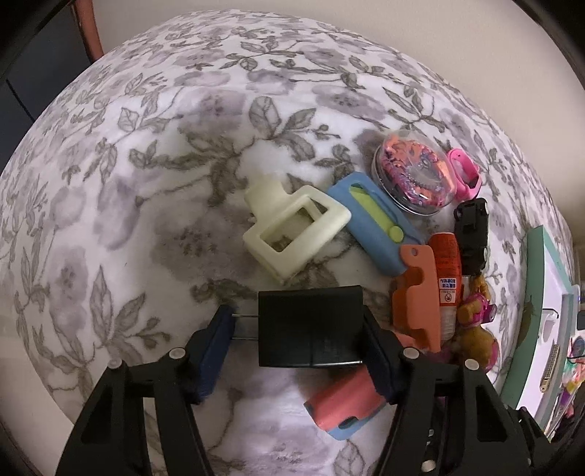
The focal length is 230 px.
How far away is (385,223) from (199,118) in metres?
0.174

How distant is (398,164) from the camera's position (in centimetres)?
14.0

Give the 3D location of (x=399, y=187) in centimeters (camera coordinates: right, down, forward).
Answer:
(7.4, -4.4, 13.7)

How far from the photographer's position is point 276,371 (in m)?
0.118

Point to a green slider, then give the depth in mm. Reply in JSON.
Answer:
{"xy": [370, 208], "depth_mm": 134}

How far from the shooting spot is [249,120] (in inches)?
6.45

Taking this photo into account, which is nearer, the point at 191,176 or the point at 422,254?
the point at 422,254

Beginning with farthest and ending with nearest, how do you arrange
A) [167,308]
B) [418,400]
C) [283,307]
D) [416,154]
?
[416,154]
[167,308]
[283,307]
[418,400]

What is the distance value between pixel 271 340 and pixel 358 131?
0.587 ft

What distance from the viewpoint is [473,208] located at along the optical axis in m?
0.143

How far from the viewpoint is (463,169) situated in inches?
7.22

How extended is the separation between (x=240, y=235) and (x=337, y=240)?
62mm

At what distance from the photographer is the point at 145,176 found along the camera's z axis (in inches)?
5.55

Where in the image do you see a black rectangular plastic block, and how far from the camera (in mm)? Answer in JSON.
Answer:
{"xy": [310, 326], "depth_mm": 97}

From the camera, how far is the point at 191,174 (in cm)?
14.5

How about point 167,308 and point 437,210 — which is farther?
point 437,210

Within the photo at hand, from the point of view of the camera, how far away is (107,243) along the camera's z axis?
124 millimetres

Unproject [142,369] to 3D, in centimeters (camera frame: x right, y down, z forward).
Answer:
(-5.6, 4.5, 6.3)
